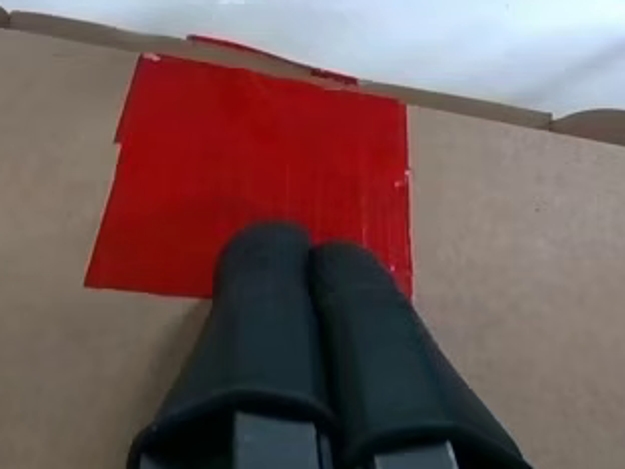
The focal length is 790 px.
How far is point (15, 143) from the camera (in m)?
0.122
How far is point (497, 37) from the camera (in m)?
0.268
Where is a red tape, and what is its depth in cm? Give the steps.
Position in the image: (263, 169)
Opposite edges: (115, 169), (410, 202)
Size in pixels = sqrt((410 - 115)^2 + (202 - 169)^2) = 297 px
Actual size ≈ 4.6 cm
Distance = focal length * actual size / size in pixels = 790 * 4.6 / 297 = 12.2 cm
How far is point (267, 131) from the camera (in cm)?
12.9
